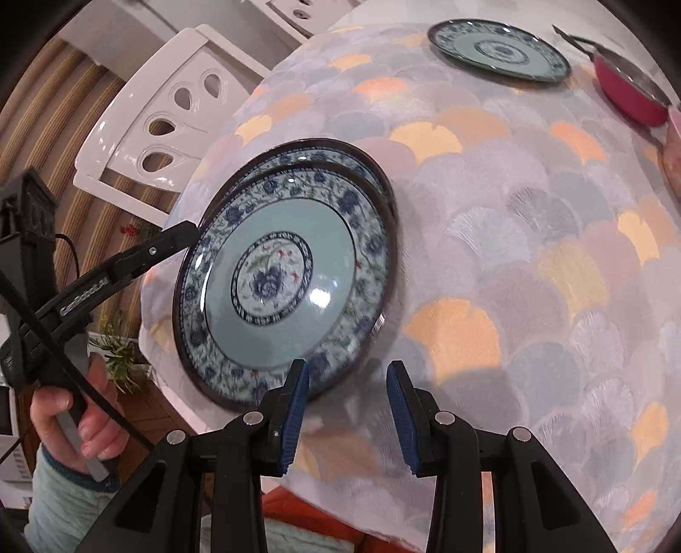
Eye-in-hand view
the desk at pixel column 531, row 255 camera range (millimetres) = 120
camera range to the spot at column 420, row 229 (millimetres) = 146
the spot at column 406, row 199 distance from lens (millimetres) = 153
the desk at pixel column 531, row 255 ↔ the spot at column 406, row 199 distance (millimetres) = 84
